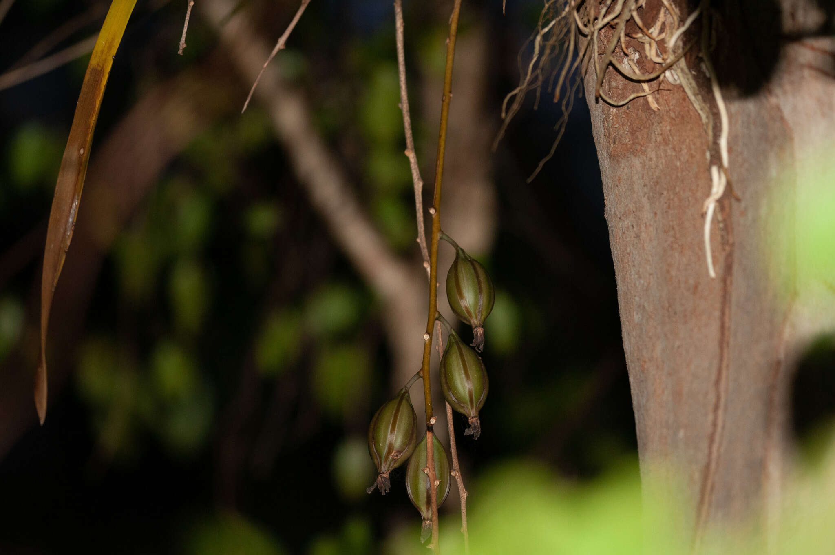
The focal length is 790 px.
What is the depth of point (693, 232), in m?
0.25
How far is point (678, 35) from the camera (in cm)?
24.8
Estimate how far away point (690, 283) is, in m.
0.25
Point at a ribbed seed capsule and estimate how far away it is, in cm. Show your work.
Pixel: (463, 381)
Opposite edges: (453, 332), (477, 438)
Apparent span = √((477 − 453)² + (438 − 332)²) = 109 px
Real span ≈ 4.0 cm
Distance from the camera = focal length × real span / apparent span = 790 × 4.0 / 109 = 29.0 cm
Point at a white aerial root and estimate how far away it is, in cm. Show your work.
Pixel: (723, 154)
Opposite edges: (690, 16), (710, 276)
Apparent span = √((710 − 690)² + (276 − 16)²) = 261 px
Real span ≈ 8.1 cm
Distance from the camera = focal length × real span / apparent span = 790 × 8.1 / 261 = 24.5 cm
